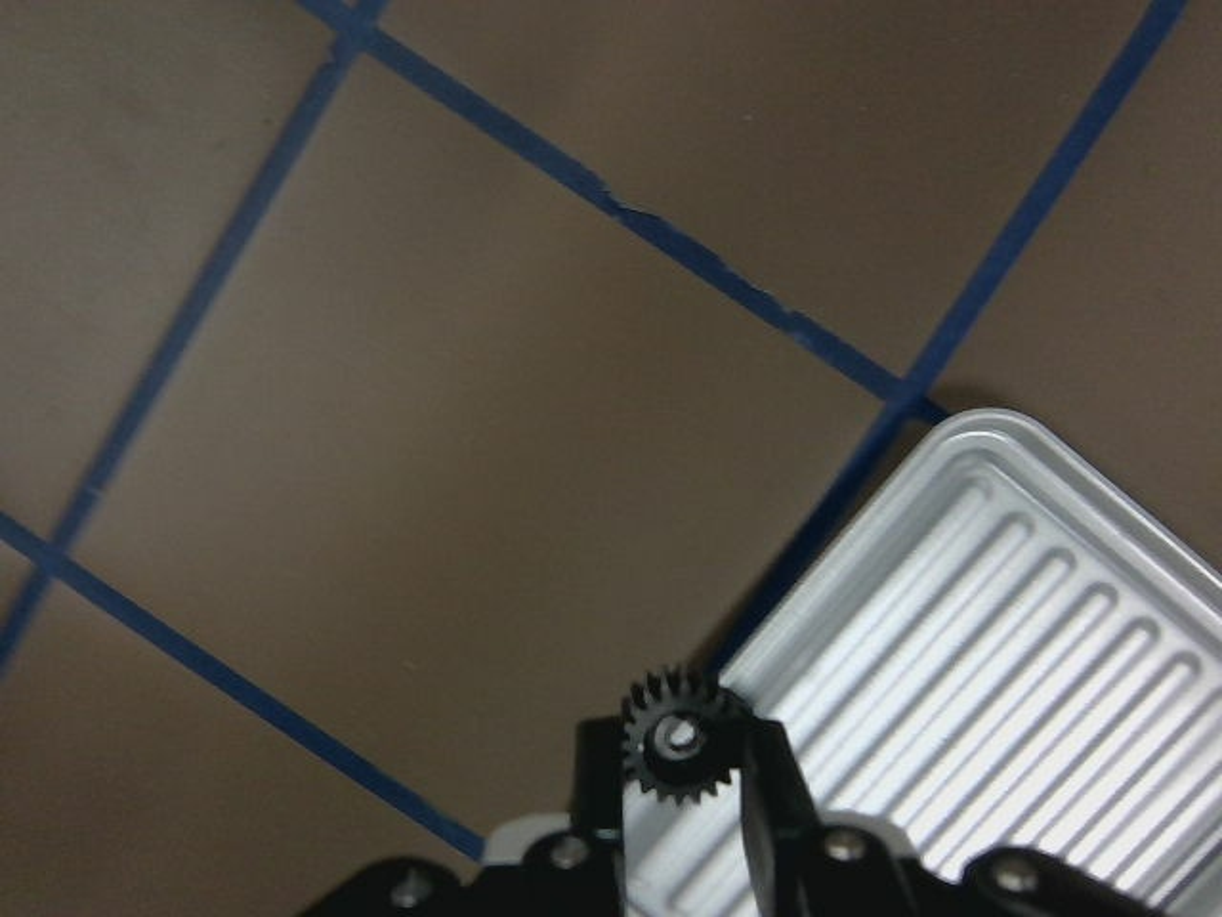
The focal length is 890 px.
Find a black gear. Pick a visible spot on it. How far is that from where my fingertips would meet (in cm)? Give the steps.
Where the fingertips would meet: at (680, 778), depth ≈ 16.0 cm
Black gear: at (680, 749), depth ≈ 15.5 cm
Forward = object depth − fingertip depth = 15.5 − 16.0 = -0.5 cm
Right of the fingertips ≈ 0.0 cm
Down from the fingertips ≈ -0.7 cm
Total distance = √(forward² + right² + down²) = √((-0.5)² + 0.0² + (-0.7)²) = 0.9 cm
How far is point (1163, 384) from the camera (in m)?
0.318
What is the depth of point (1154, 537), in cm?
31.8
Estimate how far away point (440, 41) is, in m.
0.324
